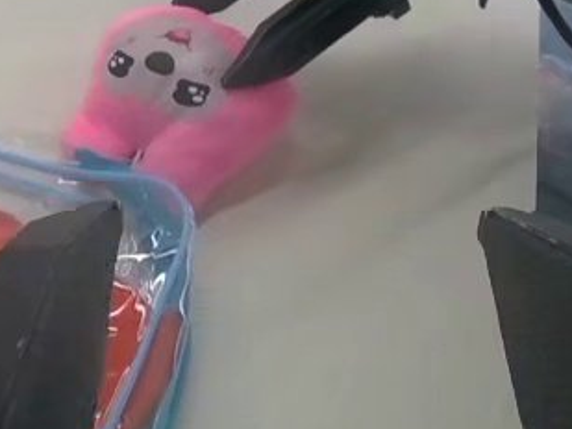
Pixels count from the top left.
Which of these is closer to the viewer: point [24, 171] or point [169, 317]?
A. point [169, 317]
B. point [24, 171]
A. point [169, 317]
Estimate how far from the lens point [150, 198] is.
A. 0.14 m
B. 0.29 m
B. 0.29 m
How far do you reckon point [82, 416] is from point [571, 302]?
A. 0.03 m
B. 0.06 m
B. 0.06 m
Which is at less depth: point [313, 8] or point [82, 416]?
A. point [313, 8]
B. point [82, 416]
B. point [82, 416]
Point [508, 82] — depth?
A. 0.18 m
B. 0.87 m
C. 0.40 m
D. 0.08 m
C. 0.40 m
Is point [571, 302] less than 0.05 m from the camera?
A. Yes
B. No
B. No
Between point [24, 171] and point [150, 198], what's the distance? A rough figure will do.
0.06 m.
